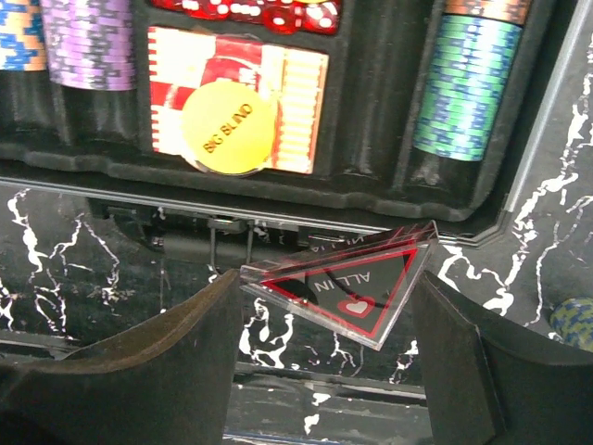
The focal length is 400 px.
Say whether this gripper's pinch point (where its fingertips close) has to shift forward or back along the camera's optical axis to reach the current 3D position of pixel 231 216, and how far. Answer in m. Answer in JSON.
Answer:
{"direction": "forward", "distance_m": 0.080}

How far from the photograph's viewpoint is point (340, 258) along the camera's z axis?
140 mm

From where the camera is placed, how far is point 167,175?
23.1 cm

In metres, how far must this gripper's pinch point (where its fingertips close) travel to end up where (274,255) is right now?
0.12

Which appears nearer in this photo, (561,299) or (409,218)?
(409,218)

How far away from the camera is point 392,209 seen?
22.8 centimetres

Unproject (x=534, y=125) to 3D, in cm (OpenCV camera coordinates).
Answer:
(12.1, -5.0, 19.4)

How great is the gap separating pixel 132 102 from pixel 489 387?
24.0cm

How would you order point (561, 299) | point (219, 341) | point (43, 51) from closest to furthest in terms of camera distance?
1. point (219, 341)
2. point (43, 51)
3. point (561, 299)

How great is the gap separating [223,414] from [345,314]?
0.06 meters

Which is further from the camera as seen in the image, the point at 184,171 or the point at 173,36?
the point at 184,171

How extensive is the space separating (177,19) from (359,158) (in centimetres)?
12.5

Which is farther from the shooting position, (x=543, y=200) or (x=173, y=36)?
(x=543, y=200)

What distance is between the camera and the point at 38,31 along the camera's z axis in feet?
0.70

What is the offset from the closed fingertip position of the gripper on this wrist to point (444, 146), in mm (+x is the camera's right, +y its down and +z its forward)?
(72, -59, 57)

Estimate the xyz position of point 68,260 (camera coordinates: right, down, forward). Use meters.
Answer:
(-0.167, 0.028, 0.311)

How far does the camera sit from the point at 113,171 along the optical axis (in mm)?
232

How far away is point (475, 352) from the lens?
0.258 feet

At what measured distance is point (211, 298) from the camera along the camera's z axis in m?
0.11

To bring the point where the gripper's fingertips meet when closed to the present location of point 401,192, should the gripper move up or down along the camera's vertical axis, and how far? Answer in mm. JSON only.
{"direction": "up", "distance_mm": 37}

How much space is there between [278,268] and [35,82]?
199 millimetres

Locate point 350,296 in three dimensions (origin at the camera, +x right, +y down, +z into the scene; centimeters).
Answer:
(2.0, 2.7, 14.7)

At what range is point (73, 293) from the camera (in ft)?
1.06

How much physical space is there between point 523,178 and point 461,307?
0.461 feet

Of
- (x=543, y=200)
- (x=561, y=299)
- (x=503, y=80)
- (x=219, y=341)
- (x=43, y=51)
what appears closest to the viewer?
(x=219, y=341)

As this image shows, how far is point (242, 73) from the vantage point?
21.0cm

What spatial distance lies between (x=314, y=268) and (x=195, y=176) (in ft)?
0.38
